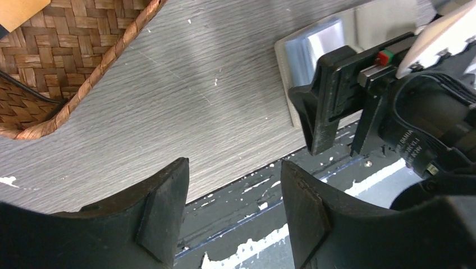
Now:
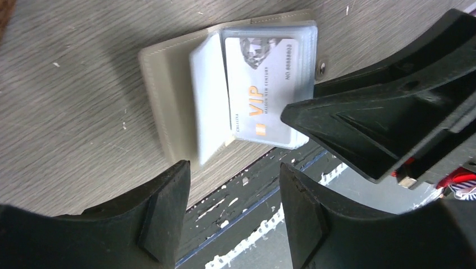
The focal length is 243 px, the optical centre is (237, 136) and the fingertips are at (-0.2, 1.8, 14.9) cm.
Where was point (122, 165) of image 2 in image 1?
[203, 116]
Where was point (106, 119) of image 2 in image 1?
[206, 73]
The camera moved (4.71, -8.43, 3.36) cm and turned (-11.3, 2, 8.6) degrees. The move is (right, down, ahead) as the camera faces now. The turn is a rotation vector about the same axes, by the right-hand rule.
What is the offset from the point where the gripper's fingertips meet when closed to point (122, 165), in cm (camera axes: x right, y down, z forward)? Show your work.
Same point in image 1: (203, 116)
Lens distortion: small
Without the rotation = (203, 116) rotated by (11.3, -2, -8.6) degrees = (187, 73)
Shift in y = 73 - 165 = -92 px
Pixels from centre = 73 - 136 = -63 px
Depth = (focal length * move down - pixels from centre * move ahead) / shift = (243 * (-8.43) - (-63) * 3.36) / (-92) = (-2048.49 - (-211.68)) / (-92) = -1836.81 / (-92) = 20.0 cm
Right of the camera = (x - centre x) * depth / focal length = (122 - 237) * 20.0 / 243 = -9.5 cm
Down from the camera = (y - centre y) * depth / focal length = (165 - 136) * 20.0 / 243 = 2.4 cm
From the fingertips = (right, down, depth) - fingertips = (-9.5, 2.4, 20.0) - (-0.2, 1.8, 14.9) = (-9.3, 0.6, 5.1) cm
Would the fingertips close on that exact spot? no
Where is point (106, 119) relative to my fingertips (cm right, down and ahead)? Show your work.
Same point in image 1: (206, 73)
Lens distortion: small
Without the rotation = (206, 73) rotated by (11.3, -2, -8.6) degrees = (181, 25)
Shift in y = 25 - 119 = -94 px
Pixels from centre = 25 - 136 = -111 px
Depth = (focal length * move down - pixels from centre * move ahead) / shift = (243 * (-8.43) - (-111) * 3.36) / (-94) = (-2048.49 - (-372.96)) / (-94) = -1675.53 / (-94) = 17.8 cm
Right of the camera = (x - centre x) * depth / focal length = (106 - 237) * 17.8 / 243 = -9.6 cm
Down from the camera = (y - centre y) * depth / focal length = (119 - 136) * 17.8 / 243 = -1.2 cm
From the fingertips = (right, down, depth) - fingertips = (-9.6, -1.2, 17.8) - (-0.2, 1.8, 14.9) = (-9.4, -3.0, 2.9) cm
Would the fingertips close on that exact spot? no
